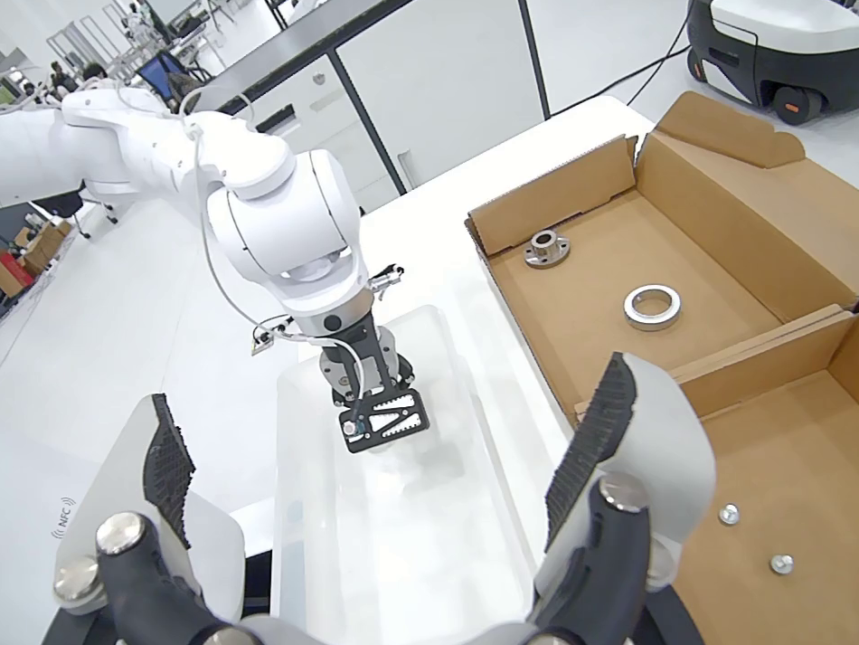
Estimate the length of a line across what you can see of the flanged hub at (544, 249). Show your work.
Physical span ≈ 5.5 cm
Endpoints: (524, 249), (570, 249)
Apparent span = 570 − 524 = 46 px
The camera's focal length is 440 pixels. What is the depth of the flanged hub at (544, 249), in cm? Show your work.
Distance = focal length × physical span / apparent span = 440 × 5.5 / 46 = 52.6 cm
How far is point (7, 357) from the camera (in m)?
3.35
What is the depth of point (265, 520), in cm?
92.1
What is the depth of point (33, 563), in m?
0.35
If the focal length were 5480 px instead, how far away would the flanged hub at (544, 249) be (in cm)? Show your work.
Distance = focal length × physical span / apparent span = 5480 × 5.5 / 46 = 655.2 cm
